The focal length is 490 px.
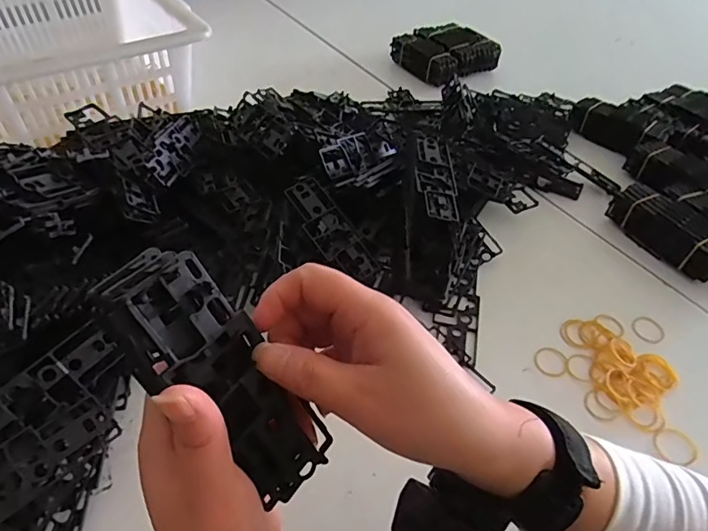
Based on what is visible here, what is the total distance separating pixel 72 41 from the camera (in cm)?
82.7

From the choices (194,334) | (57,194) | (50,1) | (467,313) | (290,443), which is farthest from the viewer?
(50,1)

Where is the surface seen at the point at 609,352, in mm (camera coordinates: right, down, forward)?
(237, 80, 457)

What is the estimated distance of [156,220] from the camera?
483 mm

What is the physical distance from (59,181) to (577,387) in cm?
49.9

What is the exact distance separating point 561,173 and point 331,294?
51.1 cm

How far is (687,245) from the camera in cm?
52.4

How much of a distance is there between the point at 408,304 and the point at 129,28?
0.73 m

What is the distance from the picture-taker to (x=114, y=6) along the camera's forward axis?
0.83 metres

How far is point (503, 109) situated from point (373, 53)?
3.472ft

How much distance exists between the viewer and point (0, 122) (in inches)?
27.23

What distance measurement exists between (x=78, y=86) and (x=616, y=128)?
0.78 metres

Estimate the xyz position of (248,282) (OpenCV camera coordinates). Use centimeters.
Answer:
(-9.8, 1.6, 45.9)

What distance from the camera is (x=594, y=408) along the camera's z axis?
0.43 m

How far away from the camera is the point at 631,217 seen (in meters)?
0.57

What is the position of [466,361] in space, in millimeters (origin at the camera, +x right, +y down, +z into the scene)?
(102, 87, 447)

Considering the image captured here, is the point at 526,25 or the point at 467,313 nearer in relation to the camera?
the point at 467,313

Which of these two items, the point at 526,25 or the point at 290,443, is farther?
the point at 526,25

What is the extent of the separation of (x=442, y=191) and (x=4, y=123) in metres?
0.62

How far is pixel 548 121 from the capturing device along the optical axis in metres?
0.72

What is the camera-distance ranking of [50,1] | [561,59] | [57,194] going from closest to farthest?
[57,194], [50,1], [561,59]

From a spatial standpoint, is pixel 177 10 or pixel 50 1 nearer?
pixel 177 10

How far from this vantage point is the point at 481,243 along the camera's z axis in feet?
1.79
